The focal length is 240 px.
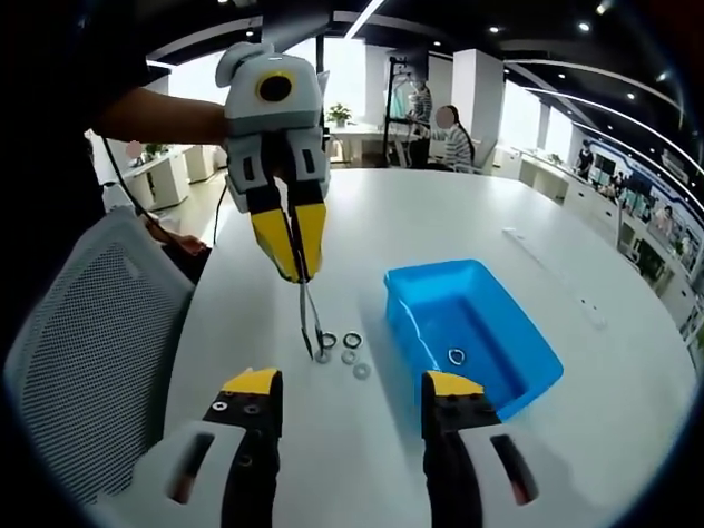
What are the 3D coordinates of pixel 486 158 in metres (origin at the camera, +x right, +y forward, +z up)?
(1.173, 1.674, 0.931)

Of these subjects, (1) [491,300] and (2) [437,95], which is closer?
(1) [491,300]

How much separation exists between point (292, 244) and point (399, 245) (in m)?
0.25

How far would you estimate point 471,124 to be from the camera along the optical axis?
3181 mm

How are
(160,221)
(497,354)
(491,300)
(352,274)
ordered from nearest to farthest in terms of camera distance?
(497,354)
(491,300)
(352,274)
(160,221)

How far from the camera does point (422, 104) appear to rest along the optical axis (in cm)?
187.2

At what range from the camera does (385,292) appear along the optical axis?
0.922ft

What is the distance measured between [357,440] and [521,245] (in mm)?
453

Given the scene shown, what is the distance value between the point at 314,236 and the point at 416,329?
4.18 inches

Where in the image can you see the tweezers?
[306,319]

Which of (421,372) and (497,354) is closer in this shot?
(421,372)

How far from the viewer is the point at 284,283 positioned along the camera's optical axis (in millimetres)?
290

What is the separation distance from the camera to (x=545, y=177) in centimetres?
220.5

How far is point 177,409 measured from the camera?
0.14 metres

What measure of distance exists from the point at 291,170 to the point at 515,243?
17.37 inches

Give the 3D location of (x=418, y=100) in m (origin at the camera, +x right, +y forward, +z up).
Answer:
(0.642, 1.837, 1.603)

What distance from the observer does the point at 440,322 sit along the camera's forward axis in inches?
9.43

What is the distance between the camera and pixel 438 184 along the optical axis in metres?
0.66
